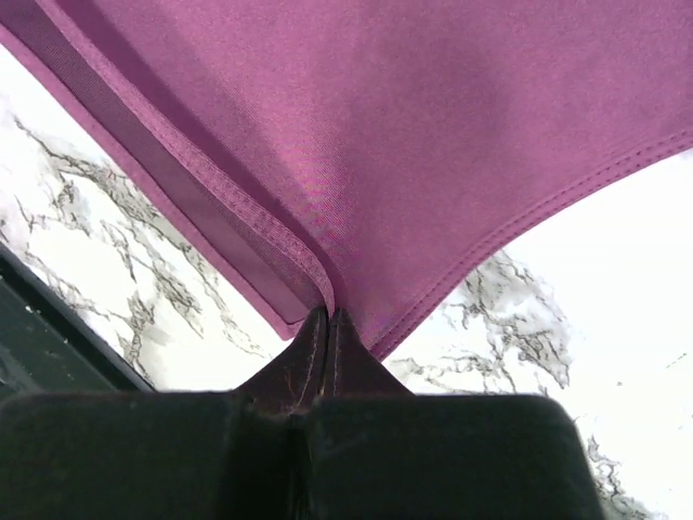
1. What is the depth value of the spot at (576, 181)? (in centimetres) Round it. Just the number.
16
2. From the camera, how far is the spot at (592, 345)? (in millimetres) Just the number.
196
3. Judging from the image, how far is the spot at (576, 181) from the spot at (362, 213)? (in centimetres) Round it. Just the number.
8
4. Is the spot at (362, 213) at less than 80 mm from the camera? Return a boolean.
false
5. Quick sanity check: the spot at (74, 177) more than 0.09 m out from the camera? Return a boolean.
true
